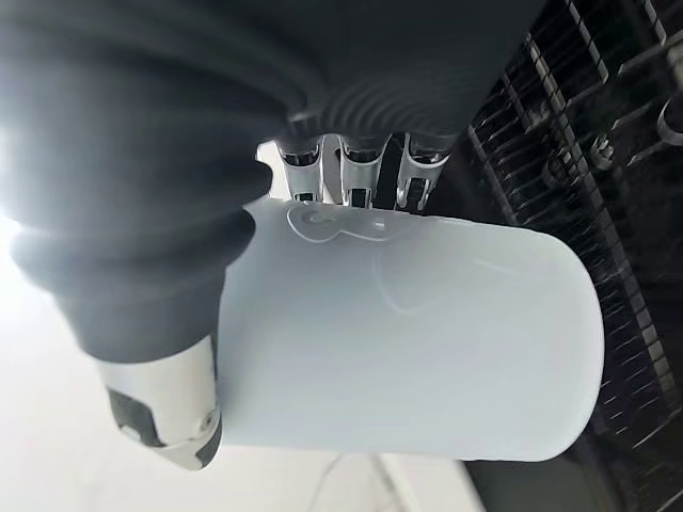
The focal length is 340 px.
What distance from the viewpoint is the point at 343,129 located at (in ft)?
0.27

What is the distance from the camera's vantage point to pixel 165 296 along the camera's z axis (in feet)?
0.21

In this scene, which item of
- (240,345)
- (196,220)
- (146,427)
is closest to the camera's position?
(196,220)

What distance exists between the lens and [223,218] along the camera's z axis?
6.6 centimetres

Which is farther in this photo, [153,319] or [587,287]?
[587,287]

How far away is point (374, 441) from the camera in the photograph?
0.11 meters

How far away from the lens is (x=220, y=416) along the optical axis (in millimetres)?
107

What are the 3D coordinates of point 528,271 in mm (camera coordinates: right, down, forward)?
(71, -1, 117)

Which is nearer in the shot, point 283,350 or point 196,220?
point 196,220

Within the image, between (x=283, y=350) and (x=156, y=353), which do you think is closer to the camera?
(x=156, y=353)

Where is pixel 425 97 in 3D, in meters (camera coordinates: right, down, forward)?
(0.023, -0.040, 0.076)

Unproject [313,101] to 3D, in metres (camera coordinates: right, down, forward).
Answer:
(-0.002, -0.035, 0.068)

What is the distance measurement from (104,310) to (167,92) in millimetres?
41

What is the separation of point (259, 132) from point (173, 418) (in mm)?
73

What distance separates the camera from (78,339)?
2.74 inches

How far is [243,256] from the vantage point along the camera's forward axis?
4.39 inches

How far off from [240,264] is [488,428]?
10.0cm

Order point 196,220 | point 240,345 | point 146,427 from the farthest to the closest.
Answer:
point 240,345
point 146,427
point 196,220

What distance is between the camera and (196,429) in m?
0.09

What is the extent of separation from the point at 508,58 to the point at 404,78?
0.069ft

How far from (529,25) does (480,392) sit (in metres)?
0.10

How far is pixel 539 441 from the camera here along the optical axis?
11.6 centimetres

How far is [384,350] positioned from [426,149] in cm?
6.6
